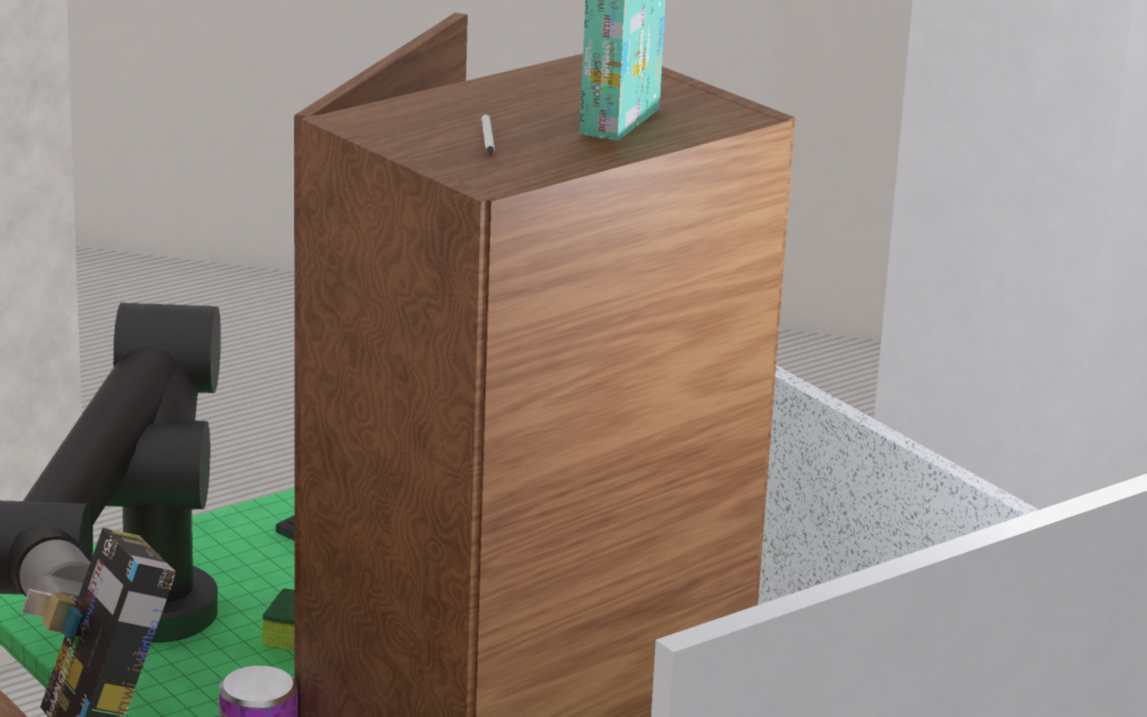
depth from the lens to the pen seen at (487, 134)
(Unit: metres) 2.39 m.
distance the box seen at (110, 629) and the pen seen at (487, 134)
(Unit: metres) 0.57 m.
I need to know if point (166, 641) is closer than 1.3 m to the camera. No.
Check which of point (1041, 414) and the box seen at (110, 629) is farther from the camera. Point (1041, 414).
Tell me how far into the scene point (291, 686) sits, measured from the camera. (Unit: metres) 2.65 m.
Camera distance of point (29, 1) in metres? 4.18 m.
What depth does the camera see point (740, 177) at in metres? 2.46 m.
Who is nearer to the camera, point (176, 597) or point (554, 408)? Point (554, 408).
